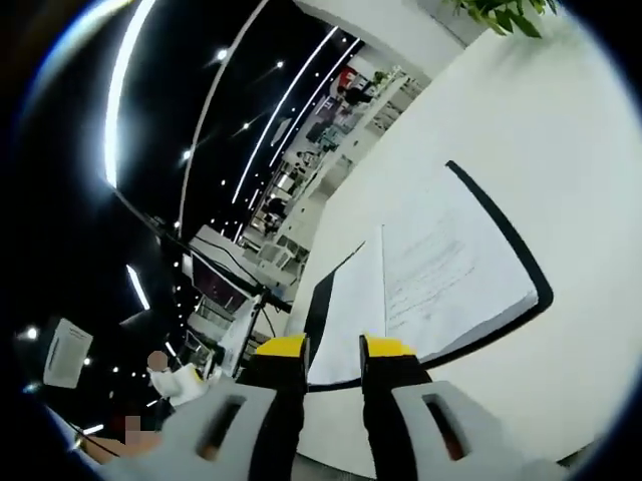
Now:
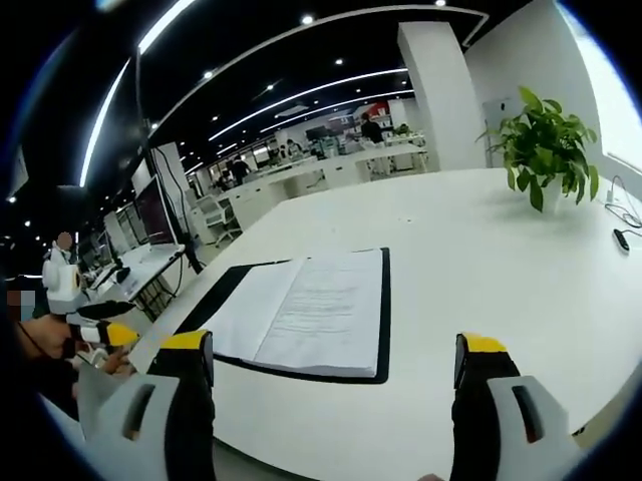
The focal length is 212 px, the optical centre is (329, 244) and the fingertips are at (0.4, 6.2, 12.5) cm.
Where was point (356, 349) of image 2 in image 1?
[498, 281]
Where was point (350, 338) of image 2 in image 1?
[481, 272]
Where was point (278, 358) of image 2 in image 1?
[414, 349]
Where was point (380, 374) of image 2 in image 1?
[543, 294]
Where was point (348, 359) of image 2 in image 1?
[497, 299]
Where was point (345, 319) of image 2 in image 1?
[461, 256]
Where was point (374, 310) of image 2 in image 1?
[485, 224]
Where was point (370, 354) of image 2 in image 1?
[518, 276]
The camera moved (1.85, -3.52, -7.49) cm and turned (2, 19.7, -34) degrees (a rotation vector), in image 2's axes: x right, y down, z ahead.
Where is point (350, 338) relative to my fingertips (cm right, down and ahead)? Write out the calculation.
In image 1: (481, 272)
Lens distortion: too large to triangulate
Depth ≈ 27.9 cm
Right of the camera ≈ 3.0 cm
Down from the camera ≈ 13.2 cm
From the fingertips = (right, down, depth) - fingertips = (3.0, 13.2, 27.9) - (0.4, 6.2, 12.5) = (2.6, 7.0, 15.4) cm
Would the fingertips close on that exact spot? no
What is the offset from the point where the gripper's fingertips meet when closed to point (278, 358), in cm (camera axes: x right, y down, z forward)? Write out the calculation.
In image 1: (414, 349)
Lens distortion: too large to triangulate
Depth ≈ 27.6 cm
Right of the camera ≈ -7.6 cm
Down from the camera ≈ 16.9 cm
From the fingertips = (right, down, depth) - fingertips = (-7.6, 16.9, 27.6) - (0.4, 6.2, 12.5) = (-8.0, 10.7, 15.1) cm
Would the fingertips close on that exact spot? no
